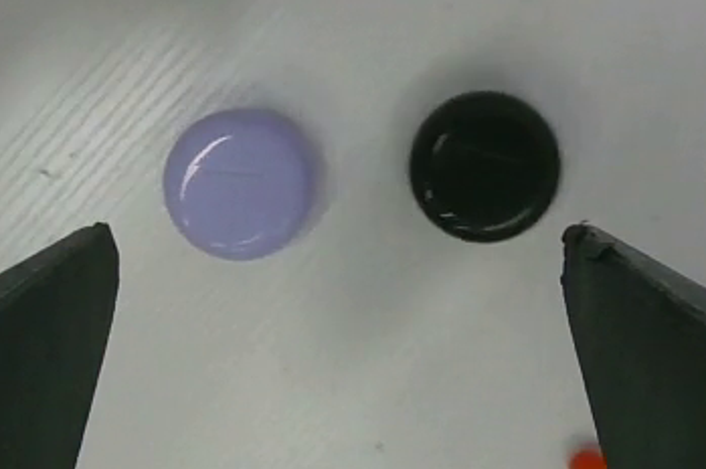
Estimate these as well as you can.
Is a black disc in the frame?
yes

